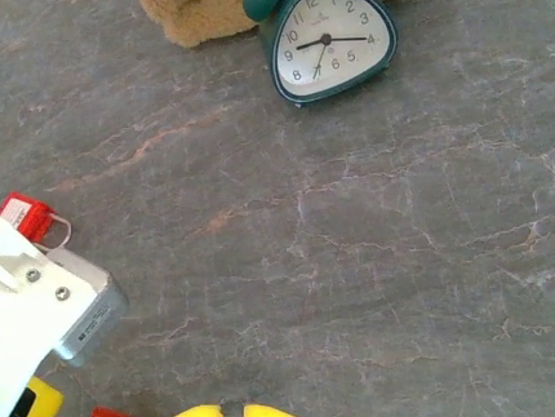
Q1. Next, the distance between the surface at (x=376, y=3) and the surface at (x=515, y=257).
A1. 0.172 m.

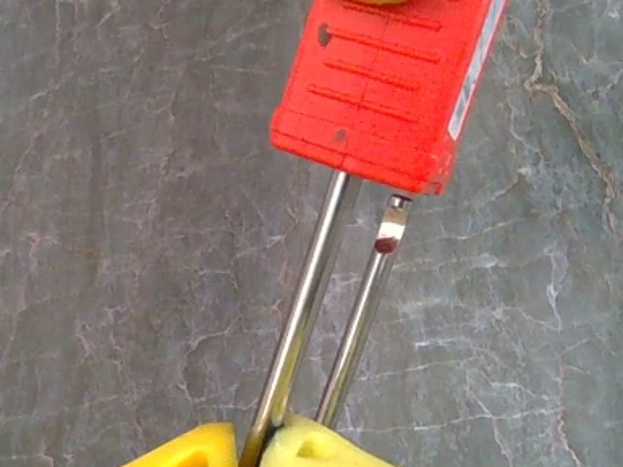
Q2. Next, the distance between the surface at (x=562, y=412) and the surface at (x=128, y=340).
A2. 0.150 m.

